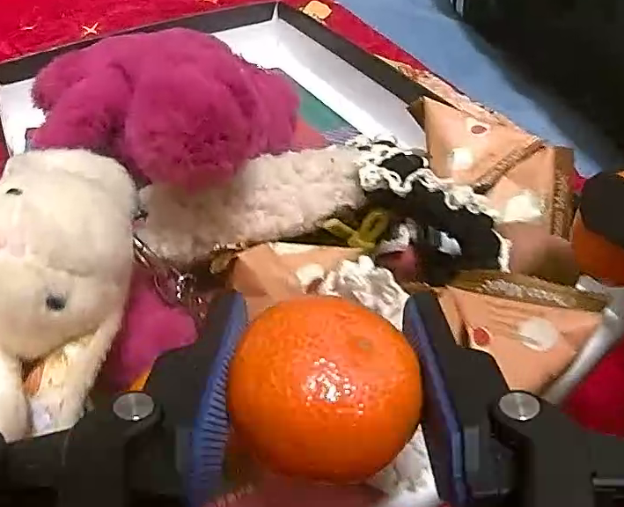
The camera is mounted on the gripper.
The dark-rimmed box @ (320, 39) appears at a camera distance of 335 mm.
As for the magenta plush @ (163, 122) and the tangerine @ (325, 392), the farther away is the magenta plush.
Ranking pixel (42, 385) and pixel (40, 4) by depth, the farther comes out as pixel (40, 4).
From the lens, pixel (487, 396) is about 86 mm away.
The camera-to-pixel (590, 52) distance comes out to 299 mm.
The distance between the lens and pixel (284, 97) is 252 mm.
